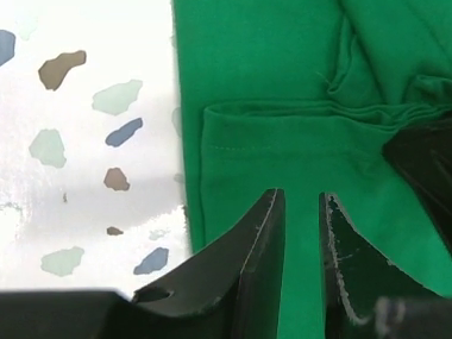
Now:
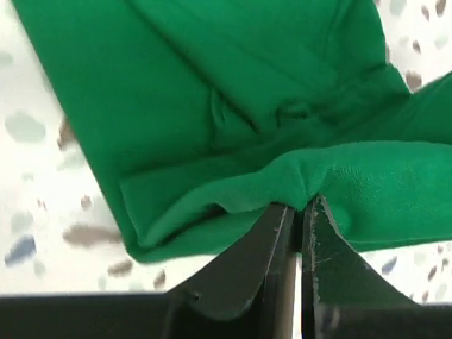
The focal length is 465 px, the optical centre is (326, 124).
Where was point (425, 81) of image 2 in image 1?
out of view
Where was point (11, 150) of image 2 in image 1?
[170, 145]
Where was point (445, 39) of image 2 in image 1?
out of view
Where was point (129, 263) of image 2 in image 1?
hidden
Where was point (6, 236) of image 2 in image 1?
[142, 241]
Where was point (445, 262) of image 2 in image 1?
out of view
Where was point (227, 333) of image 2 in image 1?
on the gripper
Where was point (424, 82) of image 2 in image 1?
out of view
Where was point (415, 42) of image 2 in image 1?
out of view
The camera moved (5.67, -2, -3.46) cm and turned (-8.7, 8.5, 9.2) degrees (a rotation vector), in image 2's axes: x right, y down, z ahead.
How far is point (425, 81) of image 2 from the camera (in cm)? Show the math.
Same point in image 1: out of view, so can't triangulate
Depth ≈ 38.5 cm
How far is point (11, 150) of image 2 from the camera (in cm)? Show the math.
Same point in image 1: (170, 145)
Lens distortion: too large to triangulate
Depth ≈ 22.1 cm
